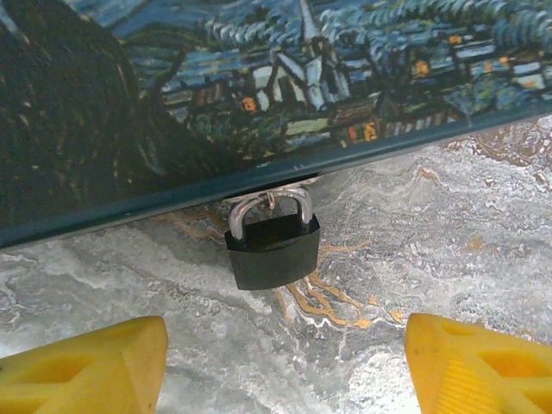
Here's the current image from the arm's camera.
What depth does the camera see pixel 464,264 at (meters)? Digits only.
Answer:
0.15
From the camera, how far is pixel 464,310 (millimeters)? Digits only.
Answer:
150
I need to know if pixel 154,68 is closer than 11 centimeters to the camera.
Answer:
Yes
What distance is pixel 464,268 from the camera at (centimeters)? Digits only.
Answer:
15
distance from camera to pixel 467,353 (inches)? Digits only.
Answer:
3
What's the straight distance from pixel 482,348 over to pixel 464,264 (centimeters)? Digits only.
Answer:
9
